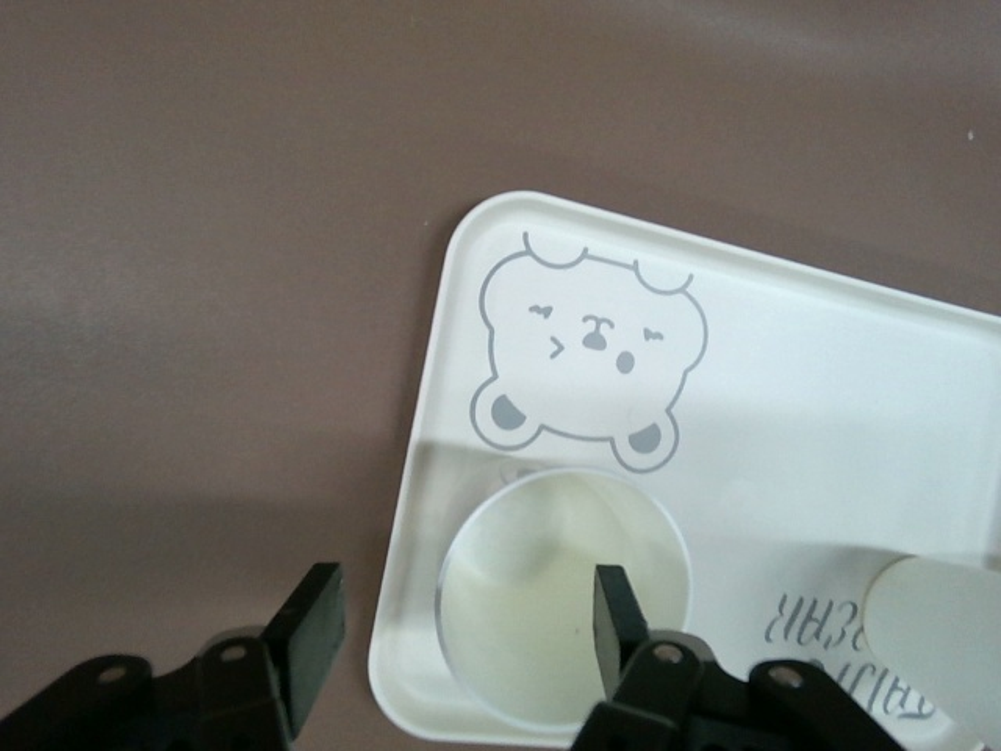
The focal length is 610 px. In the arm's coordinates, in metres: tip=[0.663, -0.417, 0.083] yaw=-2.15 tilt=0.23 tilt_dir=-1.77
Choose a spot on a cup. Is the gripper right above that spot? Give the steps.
Cup: pixel (538, 604)
Going straight down, the gripper lands at: (437, 538)
Gap right in the image ≈ 0.039 m
Gap up in the image ≈ -0.028 m
Image right, in the arm's axes = (cos(yaw), sin(yaw)) = (cos(-2.15), sin(-2.15)) = (-0.547, -0.837)
Image up, in the arm's axes = (-sin(yaw), cos(yaw)) = (0.837, -0.547)
Move = gap right × image right + gap up × image up = 0.039 × (-0.547, -0.837) + (-0.028) × (0.837, -0.547) = (-0.045, -0.017) m
Goal = tip + move = (0.663, -0.417) + (-0.045, -0.017) = (0.618, -0.434) m
Distance to move = √((-0.045)² + (-0.017)²) = 0.048 m
Lined up (within 0.02 m)? 0.048 ≥ 0.02, so no
